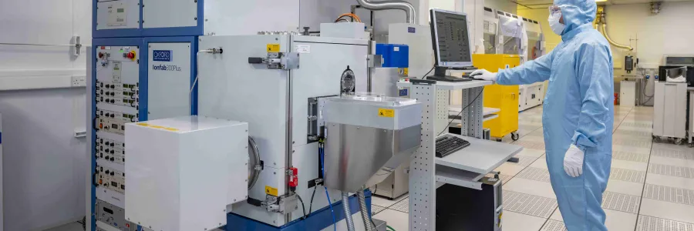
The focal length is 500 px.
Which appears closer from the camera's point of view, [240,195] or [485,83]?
[240,195]

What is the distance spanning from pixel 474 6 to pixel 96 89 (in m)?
4.87

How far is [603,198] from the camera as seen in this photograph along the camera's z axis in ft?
13.1

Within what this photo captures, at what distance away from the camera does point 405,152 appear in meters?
1.96

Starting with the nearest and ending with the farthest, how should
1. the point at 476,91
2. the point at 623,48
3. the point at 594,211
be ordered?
the point at 594,211, the point at 476,91, the point at 623,48

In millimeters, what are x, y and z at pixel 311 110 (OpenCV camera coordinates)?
(-143, -20, 2047)

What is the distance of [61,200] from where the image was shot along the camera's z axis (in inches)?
132

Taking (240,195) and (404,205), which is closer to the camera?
(240,195)

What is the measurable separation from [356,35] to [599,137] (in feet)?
3.75

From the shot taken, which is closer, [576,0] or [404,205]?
[576,0]

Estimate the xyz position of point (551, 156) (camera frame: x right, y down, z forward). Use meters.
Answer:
(0.97, 0.19, 2.37)

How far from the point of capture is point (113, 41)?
2.62 m

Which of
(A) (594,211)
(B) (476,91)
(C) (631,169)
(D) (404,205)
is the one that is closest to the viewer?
(A) (594,211)

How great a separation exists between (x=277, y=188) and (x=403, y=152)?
0.51 metres

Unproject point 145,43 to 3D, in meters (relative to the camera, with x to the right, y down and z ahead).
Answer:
(-0.97, -0.35, 2.43)

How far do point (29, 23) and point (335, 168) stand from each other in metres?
2.24

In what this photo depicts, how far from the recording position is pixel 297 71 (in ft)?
6.39

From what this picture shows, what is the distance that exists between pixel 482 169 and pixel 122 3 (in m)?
1.93

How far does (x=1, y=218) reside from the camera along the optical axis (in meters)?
2.78

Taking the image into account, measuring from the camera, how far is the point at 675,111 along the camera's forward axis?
20.7 ft

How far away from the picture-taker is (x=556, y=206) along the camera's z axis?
3.78 meters

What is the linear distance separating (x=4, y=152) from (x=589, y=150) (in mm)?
3245

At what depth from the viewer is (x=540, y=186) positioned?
14.3 feet
